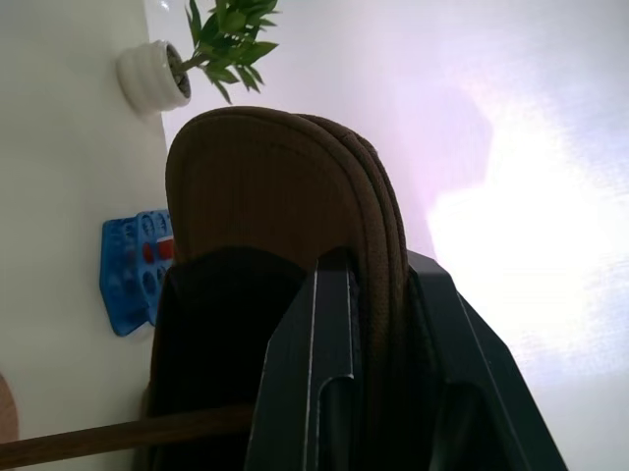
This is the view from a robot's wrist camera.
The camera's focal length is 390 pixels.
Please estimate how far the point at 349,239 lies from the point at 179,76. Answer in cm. 60.4 centimetres.
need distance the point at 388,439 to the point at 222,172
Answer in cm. 9.4 centimetres.
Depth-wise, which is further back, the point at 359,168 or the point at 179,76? The point at 179,76.
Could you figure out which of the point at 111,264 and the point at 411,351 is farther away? The point at 111,264.
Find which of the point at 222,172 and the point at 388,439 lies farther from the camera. The point at 222,172.
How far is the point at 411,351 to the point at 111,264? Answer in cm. 41.9 centimetres.
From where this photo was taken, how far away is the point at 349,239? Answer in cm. 8.4 centimetres.
